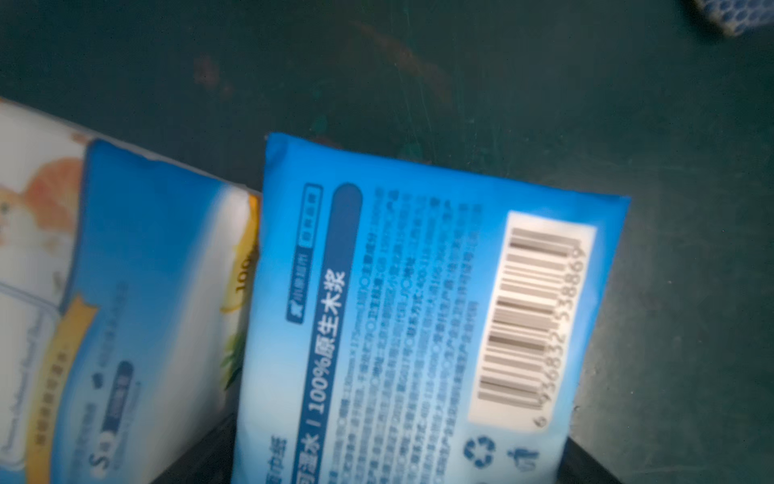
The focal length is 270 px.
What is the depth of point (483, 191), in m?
0.061
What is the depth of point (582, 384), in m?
0.134
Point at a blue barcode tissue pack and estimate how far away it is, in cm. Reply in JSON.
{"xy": [419, 294], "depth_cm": 6.3}
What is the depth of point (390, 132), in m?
0.129
